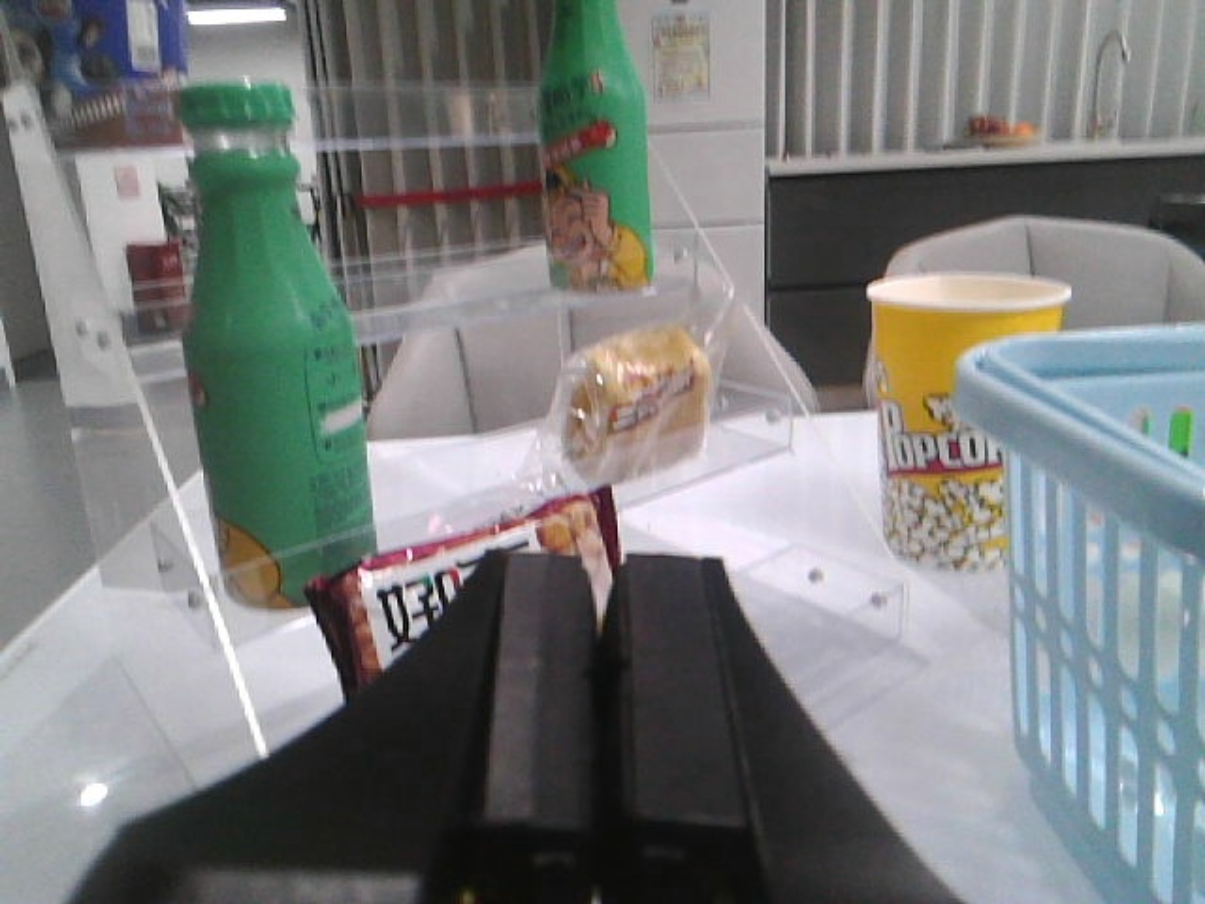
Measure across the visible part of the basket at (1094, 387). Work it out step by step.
Actual size ≈ 21.2 cm
Edge pixels: (1079, 332), (1079, 859)
Size in the image = 859 − 332 = 527 px
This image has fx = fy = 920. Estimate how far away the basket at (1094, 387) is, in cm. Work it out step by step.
Depth = focal length × actual size ÷ size in the image = 920 × 21.2 ÷ 527 = 37.0 cm
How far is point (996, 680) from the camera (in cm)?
48.6
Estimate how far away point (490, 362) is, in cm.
106.4
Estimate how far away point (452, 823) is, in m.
0.067
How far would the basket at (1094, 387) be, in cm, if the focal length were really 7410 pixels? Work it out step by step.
Depth = focal length × actual size ÷ size in the image = 7410 × 21.2 ÷ 527 = 298.1 cm
